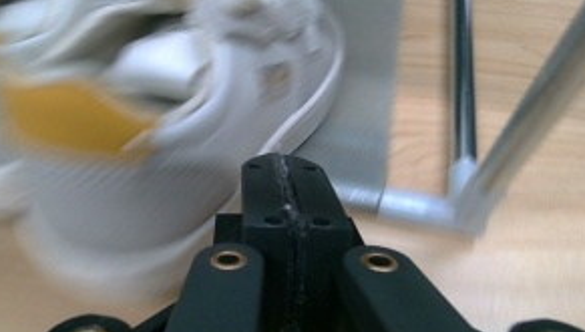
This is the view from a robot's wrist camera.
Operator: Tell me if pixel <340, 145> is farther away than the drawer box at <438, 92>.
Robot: No drawer box in this image.
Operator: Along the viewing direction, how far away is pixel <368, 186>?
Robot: About 16.3cm.
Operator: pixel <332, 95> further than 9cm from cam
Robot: Yes.
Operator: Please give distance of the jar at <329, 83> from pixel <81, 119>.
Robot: Not in frame.
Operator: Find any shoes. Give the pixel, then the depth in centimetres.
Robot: <121, 117>, 7.9cm
